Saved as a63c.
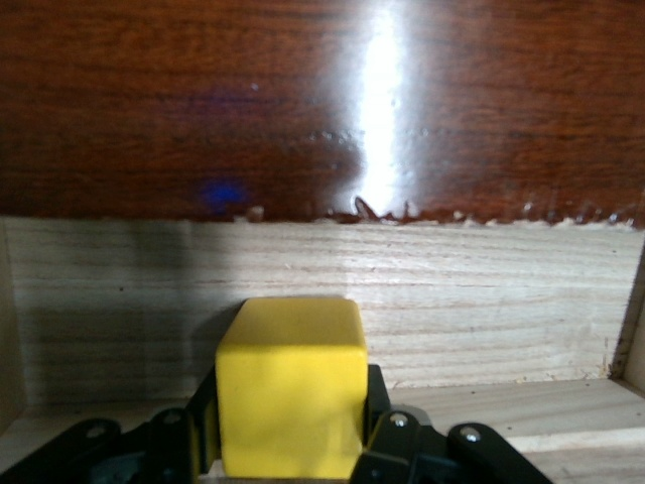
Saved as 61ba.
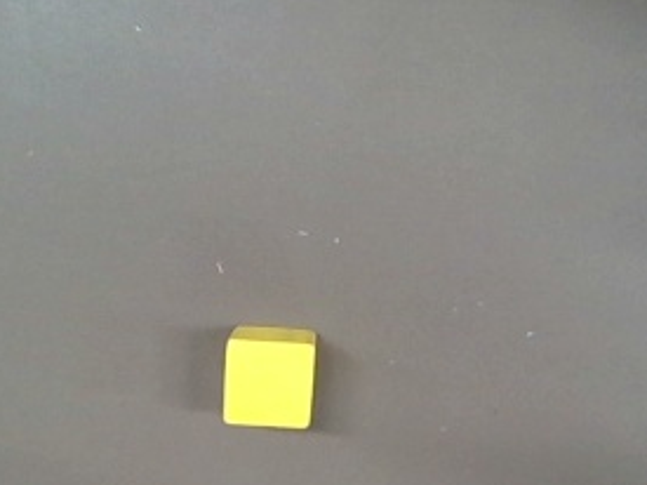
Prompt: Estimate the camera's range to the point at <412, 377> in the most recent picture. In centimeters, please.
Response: Approximately 56.0 cm

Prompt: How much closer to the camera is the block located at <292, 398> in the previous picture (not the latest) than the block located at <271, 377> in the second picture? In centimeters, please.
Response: 38.1 cm

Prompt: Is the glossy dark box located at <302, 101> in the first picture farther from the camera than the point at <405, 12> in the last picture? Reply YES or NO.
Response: NO

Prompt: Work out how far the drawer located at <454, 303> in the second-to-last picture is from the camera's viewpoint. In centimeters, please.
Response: Approximately 19.0 cm

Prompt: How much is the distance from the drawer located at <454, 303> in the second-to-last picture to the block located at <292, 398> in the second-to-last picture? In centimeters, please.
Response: Approximately 9.8 cm

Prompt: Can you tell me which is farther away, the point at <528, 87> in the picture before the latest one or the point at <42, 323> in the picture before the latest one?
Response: The point at <42, 323> in the picture before the latest one

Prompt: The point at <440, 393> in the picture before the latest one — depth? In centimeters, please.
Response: Approximately 19.5 cm

